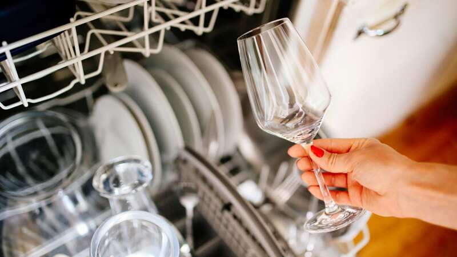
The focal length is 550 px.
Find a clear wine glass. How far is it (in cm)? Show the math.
Position in the image: (290, 100)
Opposite edges: (263, 25), (336, 229)
Apparent size = √((336 - 263)² + (229 - 25)²) = 217 px
Physical size ≈ 24.7 cm
Depth = focal length × physical size / apparent size = 550 × 24.7 / 217 = 62.6 cm
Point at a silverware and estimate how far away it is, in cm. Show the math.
Position in the image: (189, 206)
Opposite edges: (187, 183), (191, 248)
Apparent size = √((191 - 187)² + (248 - 183)²) = 65 px
Physical size ≈ 8.9 cm
Depth = focal length × physical size / apparent size = 550 × 8.9 / 65 = 75.3 cm
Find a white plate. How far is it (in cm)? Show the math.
Position in the image: (193, 89)
Opposite edges: (163, 46), (223, 152)
Apparent size = √((223 - 163)² + (152 - 46)²) = 122 px
Physical size ≈ 18.6 cm
Depth = focal length × physical size / apparent size = 550 × 18.6 / 122 = 83.9 cm
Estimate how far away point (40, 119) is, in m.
0.809
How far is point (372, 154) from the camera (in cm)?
62.9
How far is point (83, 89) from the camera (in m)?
0.874
